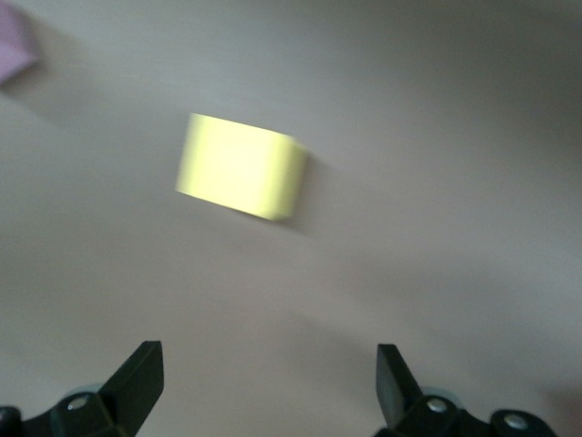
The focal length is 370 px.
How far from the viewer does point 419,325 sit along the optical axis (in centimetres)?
30.1

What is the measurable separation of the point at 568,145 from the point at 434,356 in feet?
0.643

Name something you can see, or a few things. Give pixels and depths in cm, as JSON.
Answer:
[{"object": "yellow cube", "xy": [244, 167], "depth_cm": 25.8}]

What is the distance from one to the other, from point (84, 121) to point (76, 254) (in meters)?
0.131

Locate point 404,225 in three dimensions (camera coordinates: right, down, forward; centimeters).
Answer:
(9.4, 0.6, 29.9)

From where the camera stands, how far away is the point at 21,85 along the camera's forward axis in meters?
0.366

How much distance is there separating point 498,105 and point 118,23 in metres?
0.343

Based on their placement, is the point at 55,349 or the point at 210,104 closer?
the point at 210,104

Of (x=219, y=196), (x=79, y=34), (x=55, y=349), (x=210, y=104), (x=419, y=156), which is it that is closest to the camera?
(x=219, y=196)

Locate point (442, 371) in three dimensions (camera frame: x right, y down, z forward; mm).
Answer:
(126, 128, 300)

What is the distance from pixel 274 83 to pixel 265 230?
0.418ft

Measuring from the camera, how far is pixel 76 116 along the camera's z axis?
1.166 ft

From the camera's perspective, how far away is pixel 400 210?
29.9 centimetres

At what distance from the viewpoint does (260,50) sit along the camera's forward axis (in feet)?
1.031

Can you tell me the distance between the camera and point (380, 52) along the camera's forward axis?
0.294 m

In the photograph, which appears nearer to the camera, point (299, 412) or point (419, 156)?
point (419, 156)

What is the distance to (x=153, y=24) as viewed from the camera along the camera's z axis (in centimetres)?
33.3

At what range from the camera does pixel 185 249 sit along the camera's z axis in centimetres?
34.0
